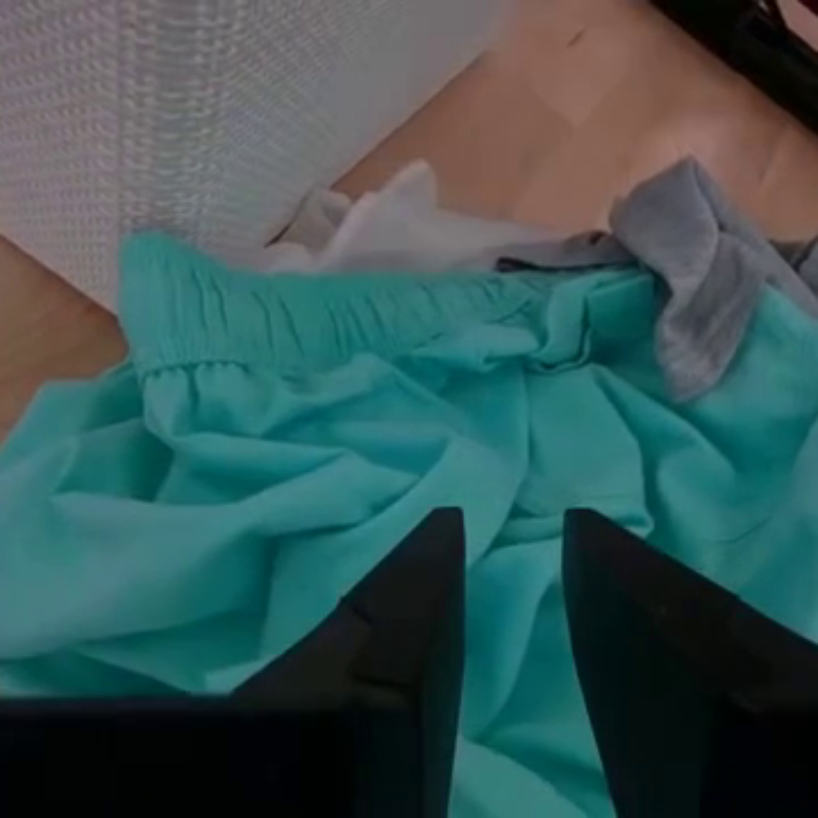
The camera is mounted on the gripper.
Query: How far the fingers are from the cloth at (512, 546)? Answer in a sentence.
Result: The cloth at (512, 546) is 10.9 cm away.
